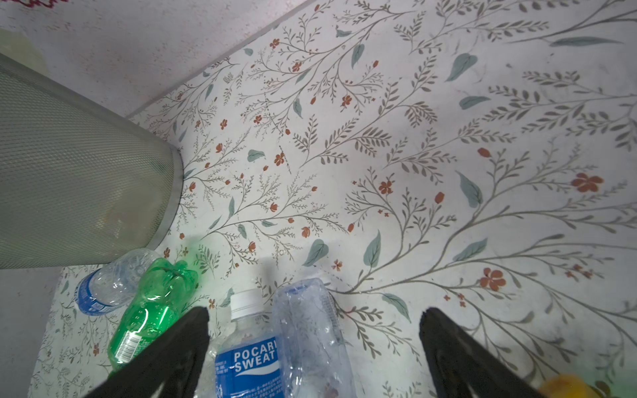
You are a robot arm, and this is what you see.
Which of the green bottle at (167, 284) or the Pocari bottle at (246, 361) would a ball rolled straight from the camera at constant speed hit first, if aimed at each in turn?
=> The Pocari bottle
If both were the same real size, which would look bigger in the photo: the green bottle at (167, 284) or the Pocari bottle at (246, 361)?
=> The Pocari bottle
